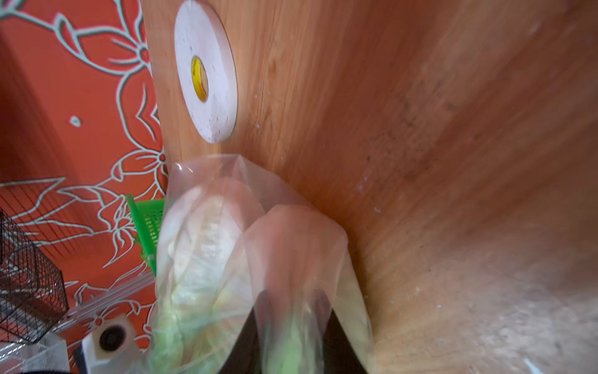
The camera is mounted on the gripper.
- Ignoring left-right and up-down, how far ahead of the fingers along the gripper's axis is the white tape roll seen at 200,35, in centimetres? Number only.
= 16.1
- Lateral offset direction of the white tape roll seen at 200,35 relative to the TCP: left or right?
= left
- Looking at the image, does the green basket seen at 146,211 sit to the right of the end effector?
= No.
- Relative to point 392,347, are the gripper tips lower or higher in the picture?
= Higher.
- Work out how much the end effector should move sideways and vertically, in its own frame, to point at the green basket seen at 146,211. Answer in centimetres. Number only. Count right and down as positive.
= (-27.2, 12.9)
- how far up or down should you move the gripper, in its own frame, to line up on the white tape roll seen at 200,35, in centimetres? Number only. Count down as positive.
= -11.4
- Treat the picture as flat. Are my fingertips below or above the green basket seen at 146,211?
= Below.
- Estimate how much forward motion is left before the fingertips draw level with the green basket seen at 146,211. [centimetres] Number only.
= 25.8
